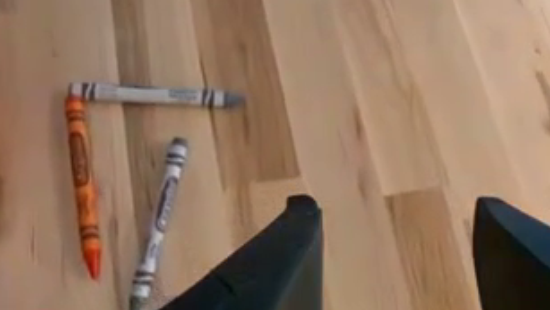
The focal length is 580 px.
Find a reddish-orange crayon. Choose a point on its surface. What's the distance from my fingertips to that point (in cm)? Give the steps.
Where the fingertips would meet: at (410, 221), depth ≈ 10.9 cm
Reddish-orange crayon: at (74, 106), depth ≈ 29.2 cm
Forward = object depth - fingertip depth = 29.2 - 10.9 = 18.3 cm
Right of the fingertips ≈ -15.2 cm
Down from the fingertips ≈ -2.6 cm
Straight-line distance = √(forward² + right² + down²) = √(18.3² + (-15.2)² + (-2.6)²) = 23.9 cm
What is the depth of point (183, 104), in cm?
31.6
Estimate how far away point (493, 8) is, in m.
0.416
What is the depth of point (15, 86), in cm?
29.5
